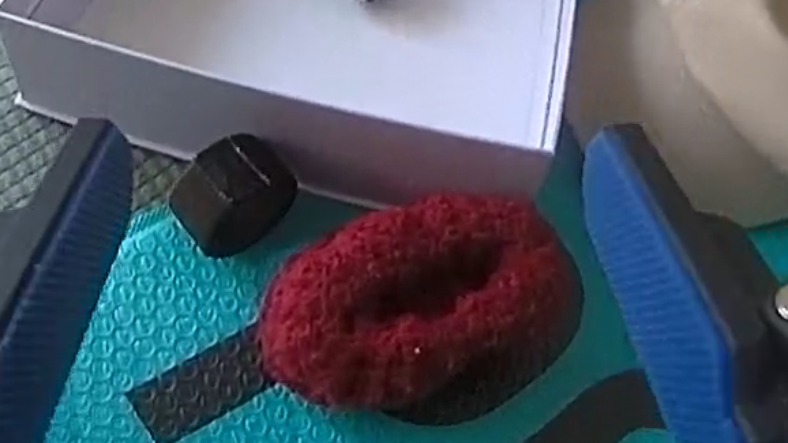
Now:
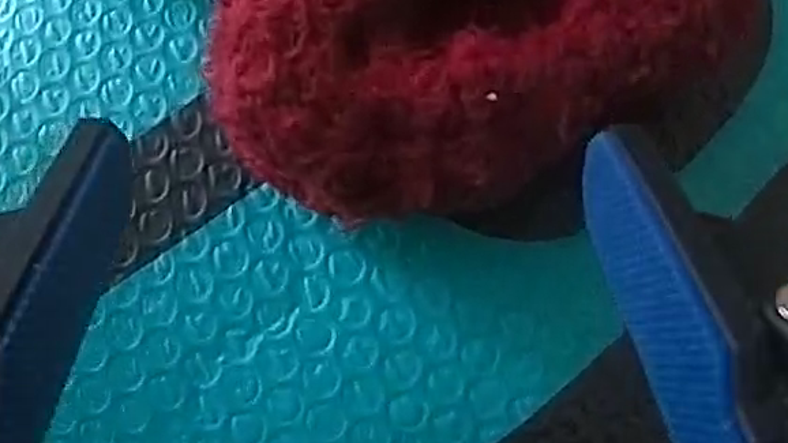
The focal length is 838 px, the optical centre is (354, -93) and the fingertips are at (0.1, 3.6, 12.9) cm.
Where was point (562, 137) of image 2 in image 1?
[449, 372]
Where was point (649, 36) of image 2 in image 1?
[498, 325]
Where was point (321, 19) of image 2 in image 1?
[333, 306]
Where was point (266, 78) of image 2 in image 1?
[304, 333]
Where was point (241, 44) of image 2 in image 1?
[290, 315]
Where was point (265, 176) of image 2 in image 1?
[284, 380]
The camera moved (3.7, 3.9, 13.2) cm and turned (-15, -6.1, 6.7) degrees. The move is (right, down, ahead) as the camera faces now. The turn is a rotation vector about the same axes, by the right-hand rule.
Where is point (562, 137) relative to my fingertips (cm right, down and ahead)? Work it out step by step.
Same point in image 1: (449, 372)
Lens distortion: too large to triangulate
Depth ≈ 12.9 cm
Right of the camera ≈ 3.4 cm
Down from the camera ≈ 3.7 cm
From the fingertips = (right, down, depth) − fingertips = (3.4, 3.7, 12.9) − (0.1, 3.6, 12.9) = (3.3, 0.1, 0.0) cm
Between the fingers? maybe
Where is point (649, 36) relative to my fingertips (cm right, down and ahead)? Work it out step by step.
Same point in image 1: (498, 325)
Lens distortion: too large to triangulate
Depth ≈ 13.1 cm
Right of the camera ≈ 4.9 cm
Down from the camera ≈ 2.1 cm
From the fingertips = (right, down, depth) − fingertips = (4.9, 2.1, 13.1) − (0.1, 3.6, 12.9) = (4.8, -1.5, 0.2) cm
Between the fingers? maybe
